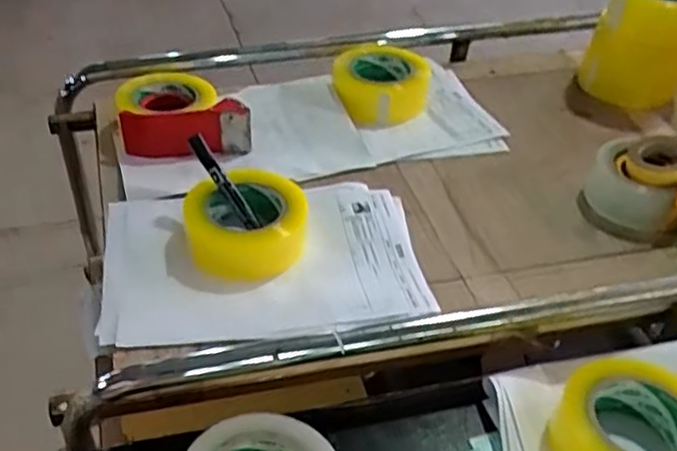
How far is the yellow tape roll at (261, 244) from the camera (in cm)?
67.1
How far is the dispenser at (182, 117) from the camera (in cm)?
79.8
